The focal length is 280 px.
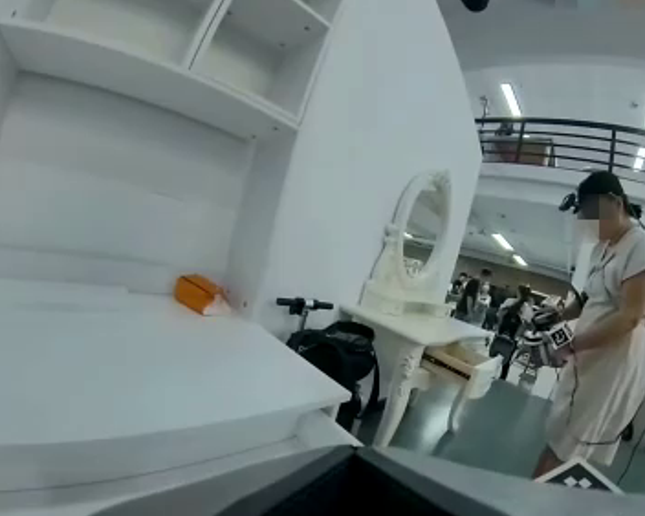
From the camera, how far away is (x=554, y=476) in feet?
0.44

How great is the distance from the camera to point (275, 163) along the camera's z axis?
742 millimetres

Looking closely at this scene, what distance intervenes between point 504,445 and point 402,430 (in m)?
0.95

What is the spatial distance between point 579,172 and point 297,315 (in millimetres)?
3830

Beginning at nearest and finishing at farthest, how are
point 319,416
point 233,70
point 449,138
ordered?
point 319,416, point 233,70, point 449,138

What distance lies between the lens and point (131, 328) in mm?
472

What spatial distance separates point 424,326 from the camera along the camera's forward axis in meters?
1.18

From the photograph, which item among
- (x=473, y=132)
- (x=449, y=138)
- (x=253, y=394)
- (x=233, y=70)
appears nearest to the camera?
(x=253, y=394)

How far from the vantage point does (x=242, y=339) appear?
56.9cm

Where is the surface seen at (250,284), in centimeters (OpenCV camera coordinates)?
(-19.4, 6.8, 73.8)

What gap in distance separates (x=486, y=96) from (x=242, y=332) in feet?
19.70

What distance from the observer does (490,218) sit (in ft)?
15.46

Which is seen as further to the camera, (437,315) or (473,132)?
(473,132)

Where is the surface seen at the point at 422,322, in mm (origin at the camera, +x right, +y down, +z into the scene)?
(482, 307, 1254)

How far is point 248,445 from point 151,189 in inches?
26.79

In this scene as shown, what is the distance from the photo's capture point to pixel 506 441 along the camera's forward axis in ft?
5.52

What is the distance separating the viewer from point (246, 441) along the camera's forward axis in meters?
0.36

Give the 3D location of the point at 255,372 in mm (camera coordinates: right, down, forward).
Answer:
(-117, 190, 439)

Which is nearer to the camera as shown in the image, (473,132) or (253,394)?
(253,394)

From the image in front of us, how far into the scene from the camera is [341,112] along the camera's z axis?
3.363ft

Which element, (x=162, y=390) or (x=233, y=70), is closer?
(x=162, y=390)

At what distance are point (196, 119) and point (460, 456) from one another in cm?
228.4

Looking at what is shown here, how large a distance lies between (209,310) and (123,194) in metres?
0.38
